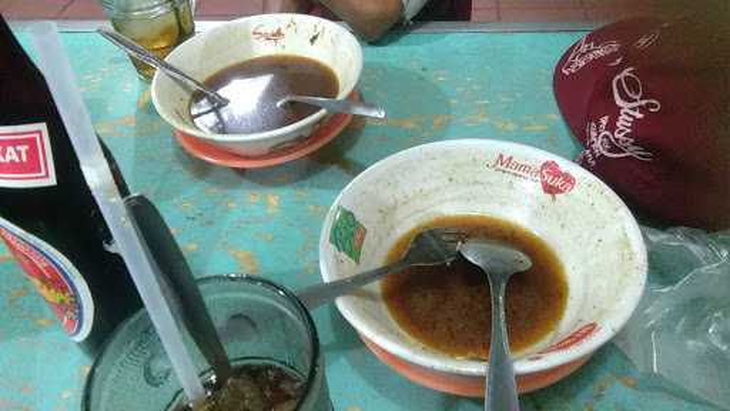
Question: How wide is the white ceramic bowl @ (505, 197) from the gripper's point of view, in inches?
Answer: I'd put it at 6.9 in.

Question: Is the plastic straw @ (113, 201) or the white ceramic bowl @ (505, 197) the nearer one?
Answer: The plastic straw is nearer the lens.

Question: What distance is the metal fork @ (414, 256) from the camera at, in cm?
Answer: It's about 51.5 cm away.

